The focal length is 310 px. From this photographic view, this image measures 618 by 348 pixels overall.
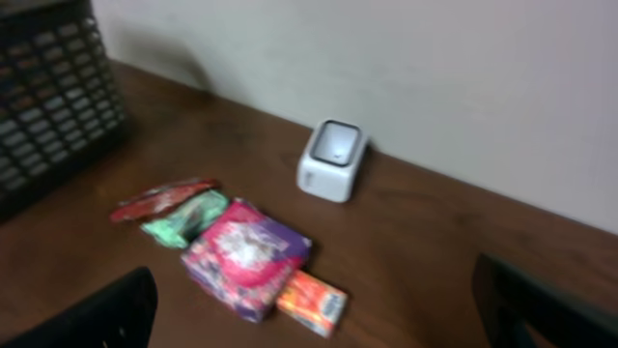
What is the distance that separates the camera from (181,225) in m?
0.451

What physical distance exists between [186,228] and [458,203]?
439 mm

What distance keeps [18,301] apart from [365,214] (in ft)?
1.643

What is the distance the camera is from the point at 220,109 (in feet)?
2.396

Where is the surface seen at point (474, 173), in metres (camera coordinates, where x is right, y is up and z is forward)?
(0.297, -0.002, 0.550)

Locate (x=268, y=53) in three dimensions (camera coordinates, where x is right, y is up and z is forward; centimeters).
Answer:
(-7.3, 23.3, 61.3)

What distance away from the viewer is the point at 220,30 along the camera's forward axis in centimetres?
63.8

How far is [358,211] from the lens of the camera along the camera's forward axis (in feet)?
1.701

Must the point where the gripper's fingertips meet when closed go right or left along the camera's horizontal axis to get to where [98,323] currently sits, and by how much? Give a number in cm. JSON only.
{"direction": "left", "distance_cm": 4.7}

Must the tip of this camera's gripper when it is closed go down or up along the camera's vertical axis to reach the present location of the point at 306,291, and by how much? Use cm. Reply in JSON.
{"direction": "down", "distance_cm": 11.3}

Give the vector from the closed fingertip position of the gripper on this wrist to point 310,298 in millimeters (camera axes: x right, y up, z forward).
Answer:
(6, -119, 287)

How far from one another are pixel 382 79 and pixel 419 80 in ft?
0.199

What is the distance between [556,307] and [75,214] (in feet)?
2.061

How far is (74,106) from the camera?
0.527 meters

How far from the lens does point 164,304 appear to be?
1.348 feet

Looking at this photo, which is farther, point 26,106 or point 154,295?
point 26,106

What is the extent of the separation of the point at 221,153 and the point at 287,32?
0.259m

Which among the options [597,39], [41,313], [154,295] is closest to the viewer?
[154,295]

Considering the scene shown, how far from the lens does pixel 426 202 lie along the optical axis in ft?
1.744

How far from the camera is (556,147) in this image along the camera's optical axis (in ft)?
1.491

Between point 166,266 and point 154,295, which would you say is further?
point 166,266

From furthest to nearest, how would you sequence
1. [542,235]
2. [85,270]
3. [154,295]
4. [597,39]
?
[542,235] → [85,270] → [597,39] → [154,295]

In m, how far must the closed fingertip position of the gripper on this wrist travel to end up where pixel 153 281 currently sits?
0.046

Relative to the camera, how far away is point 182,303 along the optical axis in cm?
41.2

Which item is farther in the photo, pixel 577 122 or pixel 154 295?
pixel 577 122

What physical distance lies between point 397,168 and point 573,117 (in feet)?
0.864

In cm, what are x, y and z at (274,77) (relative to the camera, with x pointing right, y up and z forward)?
(-6.4, 19.5, 64.4)
